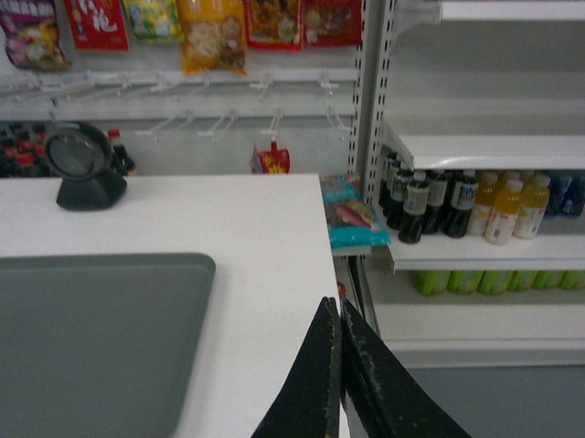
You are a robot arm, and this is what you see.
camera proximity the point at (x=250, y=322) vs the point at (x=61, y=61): The point at (x=250, y=322).
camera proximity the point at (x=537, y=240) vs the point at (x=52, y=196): The point at (x=52, y=196).
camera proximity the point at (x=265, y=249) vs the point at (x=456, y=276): The point at (x=265, y=249).
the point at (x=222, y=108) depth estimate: 106.7 centimeters.
